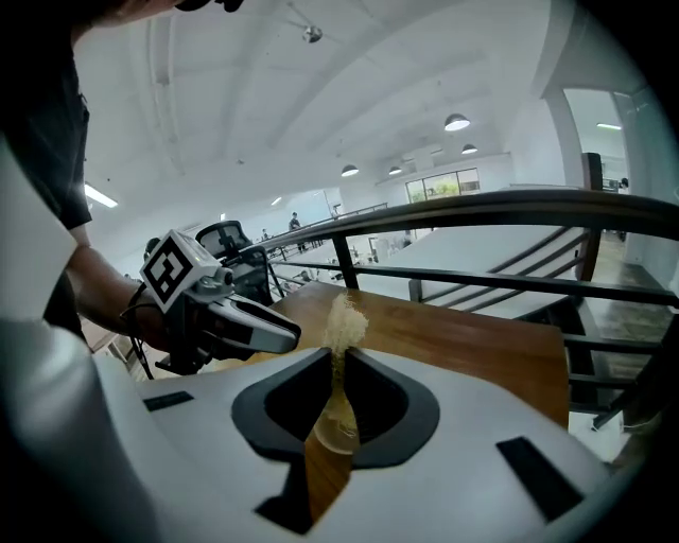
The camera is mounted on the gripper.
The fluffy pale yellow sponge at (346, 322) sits 11 cm from the camera.
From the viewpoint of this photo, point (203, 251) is 17 cm away.
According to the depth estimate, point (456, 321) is 34 cm from the camera.
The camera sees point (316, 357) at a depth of 9 cm.
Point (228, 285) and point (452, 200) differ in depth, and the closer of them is point (228, 285).
